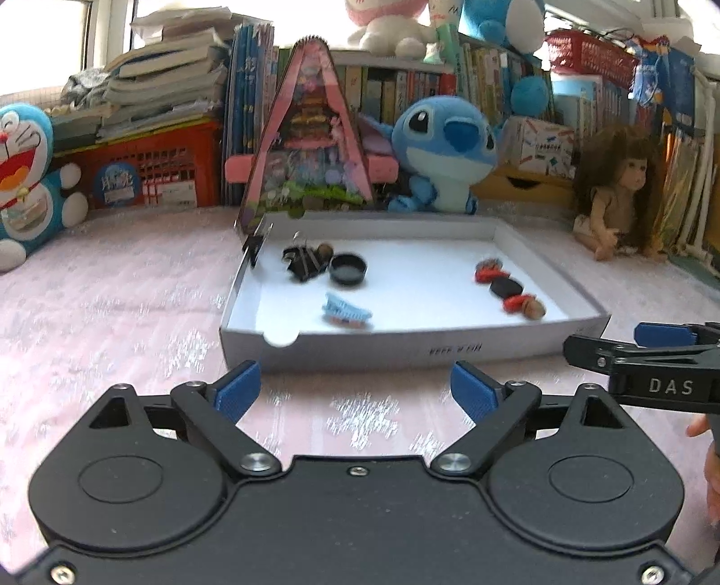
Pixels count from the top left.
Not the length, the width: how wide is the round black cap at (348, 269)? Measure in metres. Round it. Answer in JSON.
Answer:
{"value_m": 0.03}
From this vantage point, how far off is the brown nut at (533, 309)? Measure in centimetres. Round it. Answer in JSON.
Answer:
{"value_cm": 27}
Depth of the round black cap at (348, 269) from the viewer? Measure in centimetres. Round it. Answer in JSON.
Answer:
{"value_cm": 31}
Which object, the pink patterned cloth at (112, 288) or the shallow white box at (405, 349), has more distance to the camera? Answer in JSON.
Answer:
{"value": "pink patterned cloth"}
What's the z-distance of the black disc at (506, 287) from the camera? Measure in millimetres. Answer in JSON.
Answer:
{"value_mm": 302}
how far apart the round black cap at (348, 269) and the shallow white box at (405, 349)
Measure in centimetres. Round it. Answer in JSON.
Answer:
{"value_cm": 12}
